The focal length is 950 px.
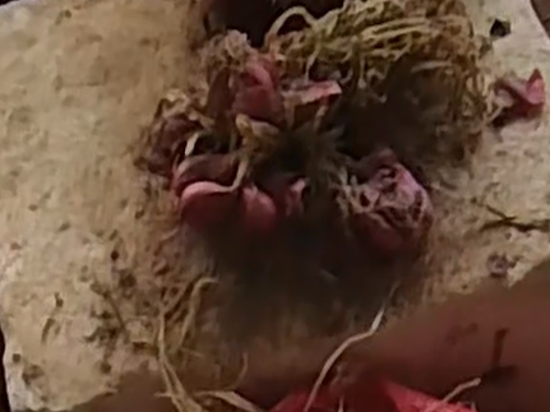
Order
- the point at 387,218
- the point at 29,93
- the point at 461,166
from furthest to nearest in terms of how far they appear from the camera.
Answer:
the point at 29,93, the point at 461,166, the point at 387,218

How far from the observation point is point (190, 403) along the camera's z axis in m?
0.58

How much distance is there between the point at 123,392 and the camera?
615 millimetres

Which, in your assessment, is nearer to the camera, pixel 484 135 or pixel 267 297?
pixel 267 297

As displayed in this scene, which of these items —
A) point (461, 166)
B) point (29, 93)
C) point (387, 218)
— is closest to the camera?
point (387, 218)

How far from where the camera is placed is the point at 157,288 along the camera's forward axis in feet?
2.11

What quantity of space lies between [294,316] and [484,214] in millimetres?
150

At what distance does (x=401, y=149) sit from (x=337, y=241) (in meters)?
0.09

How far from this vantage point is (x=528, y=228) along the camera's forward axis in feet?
2.10

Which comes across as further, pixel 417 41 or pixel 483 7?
pixel 483 7

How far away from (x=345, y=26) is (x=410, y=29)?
44 millimetres

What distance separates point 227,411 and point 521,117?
0.987ft

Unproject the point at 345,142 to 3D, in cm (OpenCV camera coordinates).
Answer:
(4.7, -4.3, 63.6)

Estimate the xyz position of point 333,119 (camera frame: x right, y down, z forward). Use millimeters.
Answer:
(39, -57, 630)

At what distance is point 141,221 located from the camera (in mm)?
677

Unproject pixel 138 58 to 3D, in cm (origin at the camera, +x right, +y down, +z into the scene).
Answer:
(-10.8, -11.8, 76.8)

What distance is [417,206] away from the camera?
2.014 feet

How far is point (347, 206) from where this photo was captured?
0.60m

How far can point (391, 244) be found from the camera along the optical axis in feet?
1.97

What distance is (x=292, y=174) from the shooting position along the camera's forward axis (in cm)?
61.2

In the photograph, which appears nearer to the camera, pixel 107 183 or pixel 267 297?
pixel 267 297

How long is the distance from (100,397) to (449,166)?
285mm

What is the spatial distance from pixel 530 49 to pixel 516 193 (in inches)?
5.45
